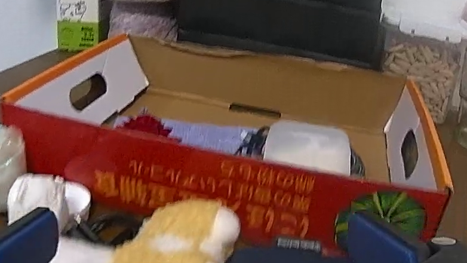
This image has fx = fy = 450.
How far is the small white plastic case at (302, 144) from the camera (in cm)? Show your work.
Physical size ≈ 6.5 cm
Edges: (266, 139), (351, 152)
Apparent size = sqrt((351 - 266)^2 + (152 - 139)^2) = 86 px
Distance from the camera = focal length * physical size / apparent size = 450 * 6.5 / 86 = 34.0 cm
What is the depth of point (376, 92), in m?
0.46
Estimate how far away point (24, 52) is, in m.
0.88
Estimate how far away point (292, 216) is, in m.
0.28
